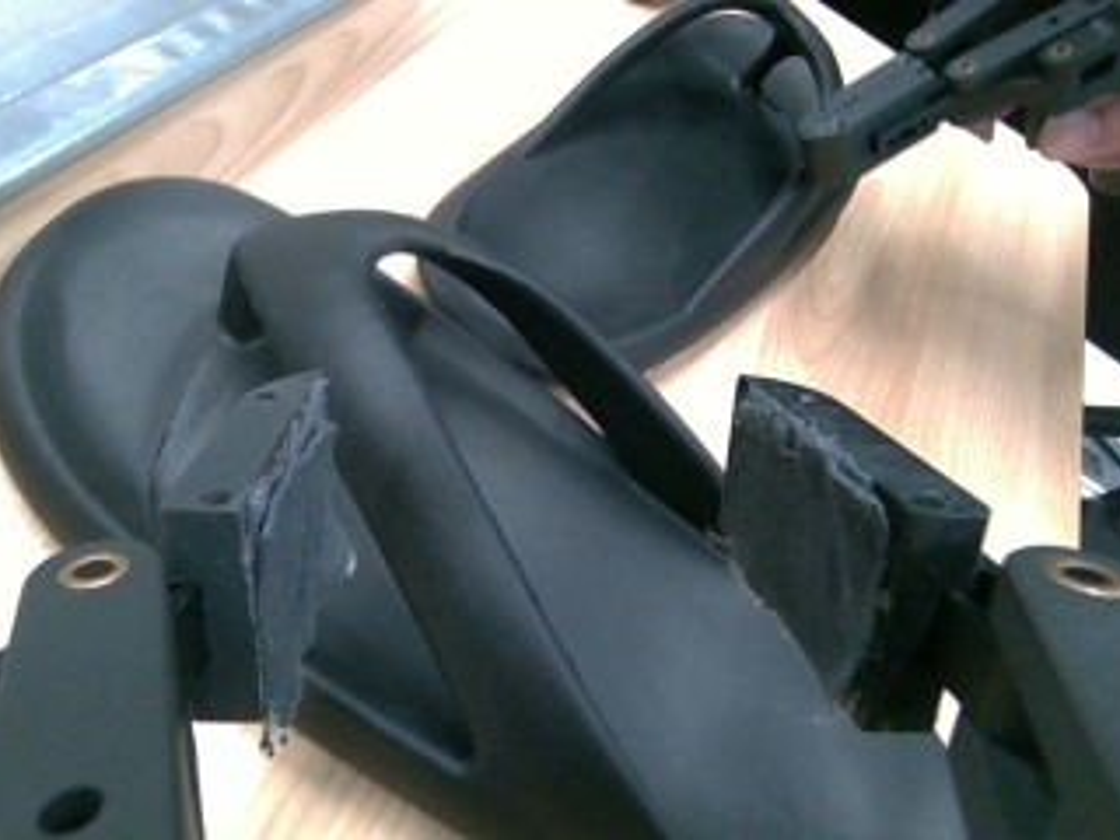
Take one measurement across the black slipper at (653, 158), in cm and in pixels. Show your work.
Physical size ~ 10.1 cm
Endpoints: (586, 81), (762, 284)
Size in pixels = sqrt((762 - 586)**2 + (284 - 81)**2) = 269 px
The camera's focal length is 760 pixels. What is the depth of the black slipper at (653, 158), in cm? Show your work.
Distance = focal length * physical size / size in pixels = 760 * 10.1 / 269 = 28.5 cm
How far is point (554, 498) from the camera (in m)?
0.199
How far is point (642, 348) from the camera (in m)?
0.247
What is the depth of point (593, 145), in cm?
28.6
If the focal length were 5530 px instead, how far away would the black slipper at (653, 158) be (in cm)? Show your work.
Distance = focal length * physical size / size in pixels = 5530 * 10.1 / 269 = 207.6 cm
